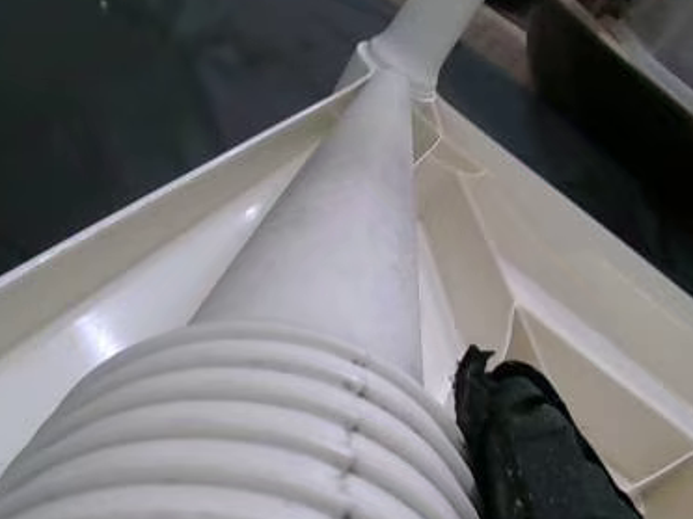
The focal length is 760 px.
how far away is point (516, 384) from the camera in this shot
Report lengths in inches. 3.5
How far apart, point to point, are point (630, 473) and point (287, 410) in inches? 10.6
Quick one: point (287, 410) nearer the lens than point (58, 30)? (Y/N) Y
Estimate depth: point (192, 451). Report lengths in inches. 2.6
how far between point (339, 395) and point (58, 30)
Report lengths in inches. 13.3
